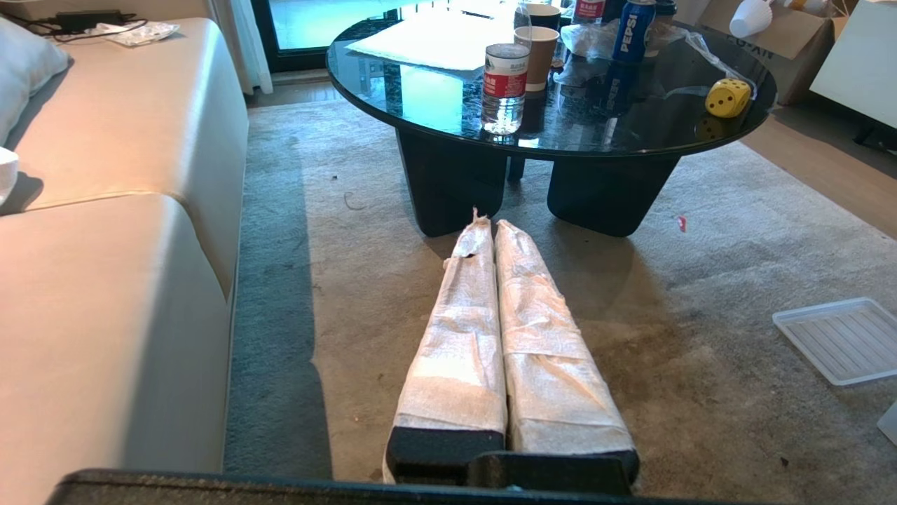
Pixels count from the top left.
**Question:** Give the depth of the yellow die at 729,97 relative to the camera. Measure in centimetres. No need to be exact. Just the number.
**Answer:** 75

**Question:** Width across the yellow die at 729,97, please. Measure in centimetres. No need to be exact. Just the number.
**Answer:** 7

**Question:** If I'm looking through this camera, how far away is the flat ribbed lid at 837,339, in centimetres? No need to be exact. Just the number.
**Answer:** 98

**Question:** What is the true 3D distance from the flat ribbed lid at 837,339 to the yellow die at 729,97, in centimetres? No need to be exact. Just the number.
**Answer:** 62

